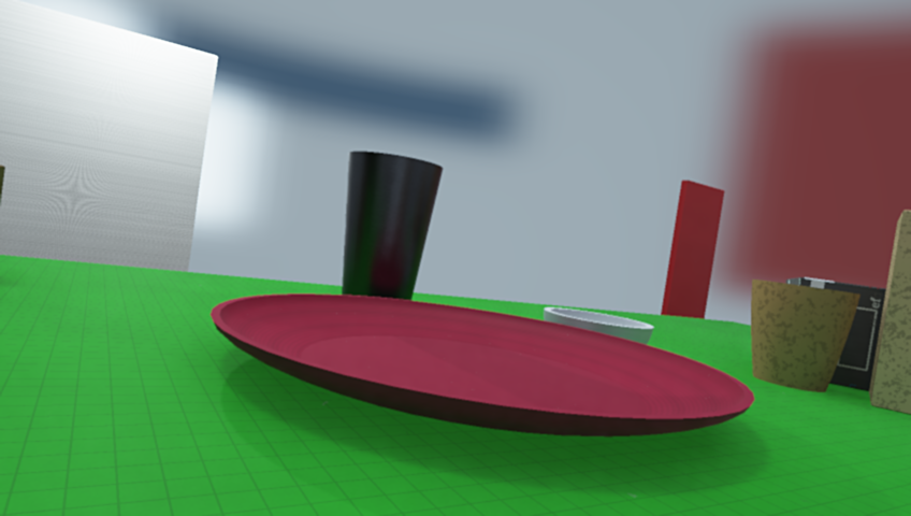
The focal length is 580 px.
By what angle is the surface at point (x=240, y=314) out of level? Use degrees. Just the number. 37
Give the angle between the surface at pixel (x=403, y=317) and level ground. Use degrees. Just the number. 25
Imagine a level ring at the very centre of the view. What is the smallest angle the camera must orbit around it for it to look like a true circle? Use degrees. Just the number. 89
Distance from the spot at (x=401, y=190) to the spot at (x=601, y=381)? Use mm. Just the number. 176
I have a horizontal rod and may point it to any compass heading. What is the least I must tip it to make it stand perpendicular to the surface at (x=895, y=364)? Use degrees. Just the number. 0
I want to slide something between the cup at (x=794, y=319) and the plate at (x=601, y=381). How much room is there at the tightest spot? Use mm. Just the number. 113
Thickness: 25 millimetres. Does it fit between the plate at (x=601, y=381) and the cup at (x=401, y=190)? nope
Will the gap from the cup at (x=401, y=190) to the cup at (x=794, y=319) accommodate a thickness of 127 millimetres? yep
